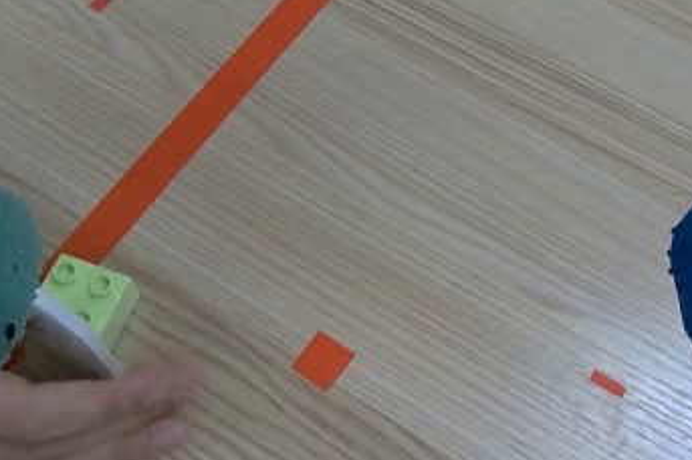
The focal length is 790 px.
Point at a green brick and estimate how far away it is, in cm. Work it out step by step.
Pixel: (97, 293)
Edges: (59, 260), (126, 318)
Size in the image = sqrt((126 - 59)^2 + (318 - 260)^2) = 89 px
Physical size ≈ 3.6 cm
Depth = focal length * physical size / size in the image = 790 * 3.6 / 89 = 32.0 cm
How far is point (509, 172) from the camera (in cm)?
37.9
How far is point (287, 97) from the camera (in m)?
0.39
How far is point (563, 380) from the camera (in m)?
0.34
